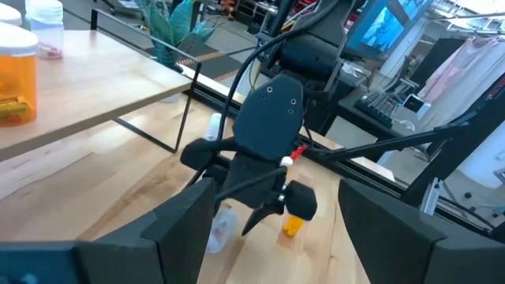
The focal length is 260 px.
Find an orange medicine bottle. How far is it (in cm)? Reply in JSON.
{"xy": [18, 39], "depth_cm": 17.8}
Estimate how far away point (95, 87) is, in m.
0.288
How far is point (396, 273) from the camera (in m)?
0.070
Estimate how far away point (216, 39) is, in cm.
467.6
